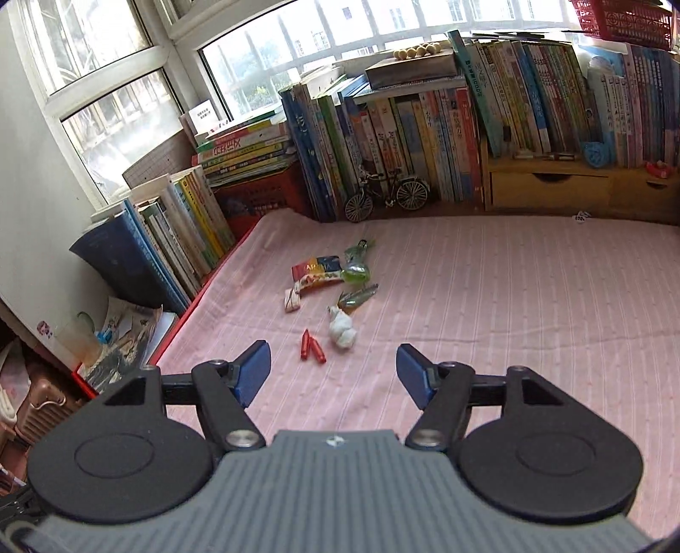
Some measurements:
Q1. Find the crumpled tissue and give the pixel.
A1. x=342, y=331

Q2. Estimate the distance between the camera and the pink-clothed tabletop at x=510, y=298. Reply in plain English.
A2. 0.384 meters, roughly.

